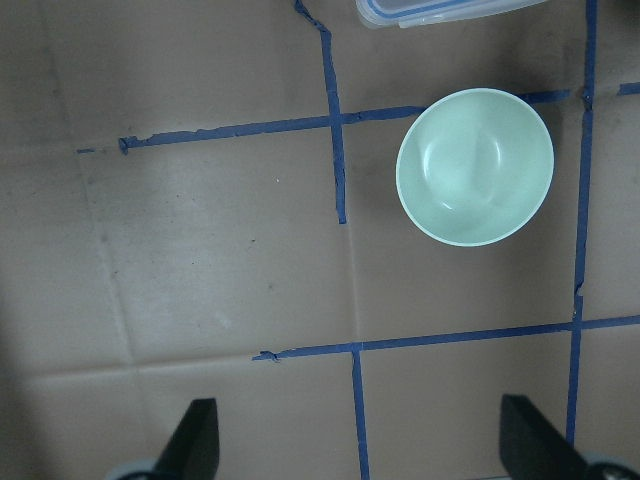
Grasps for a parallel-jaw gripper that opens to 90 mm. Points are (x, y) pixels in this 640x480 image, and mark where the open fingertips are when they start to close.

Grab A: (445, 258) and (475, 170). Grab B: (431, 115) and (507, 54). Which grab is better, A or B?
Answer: A

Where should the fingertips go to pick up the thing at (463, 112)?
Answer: [[473, 149], [504, 83]]

